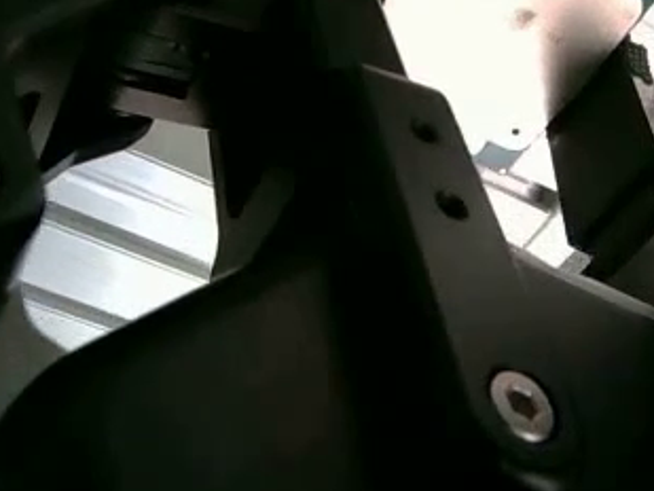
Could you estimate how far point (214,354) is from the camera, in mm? 71 millimeters.
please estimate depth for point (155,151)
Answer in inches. The camera is 9.5 inches from point (155,151).
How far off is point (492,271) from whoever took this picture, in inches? Somewhere near 3.1 inches.
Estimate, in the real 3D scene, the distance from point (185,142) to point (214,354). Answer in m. Close to 0.173 meters.
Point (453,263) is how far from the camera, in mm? 77 millimeters, roughly.
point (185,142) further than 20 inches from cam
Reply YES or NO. NO
